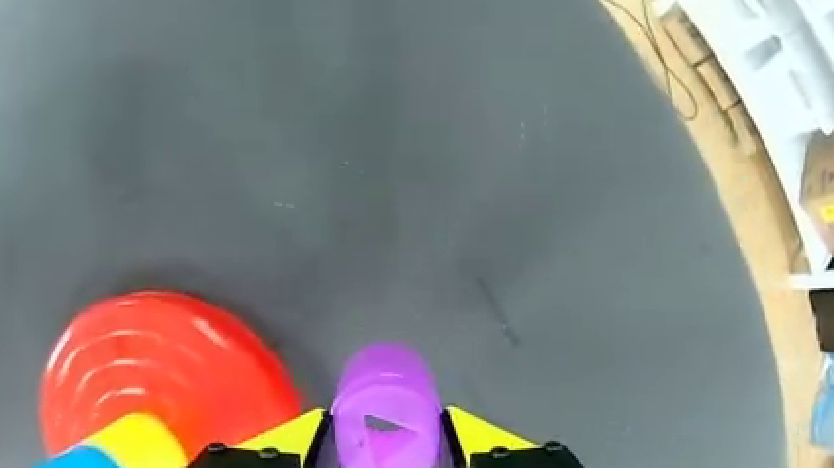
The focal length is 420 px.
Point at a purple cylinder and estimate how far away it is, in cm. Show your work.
Position in the image: (384, 414)
Opposite edges: (331, 416), (441, 416)
Span in pixels = 441 - 331 = 110 px
Actual span ≈ 3.0 cm
Distance = focal length × actual span / span in pixels = 420 × 3.0 / 110 = 11.5 cm
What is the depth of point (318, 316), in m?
0.211
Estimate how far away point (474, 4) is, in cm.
22.6
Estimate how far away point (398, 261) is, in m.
0.215
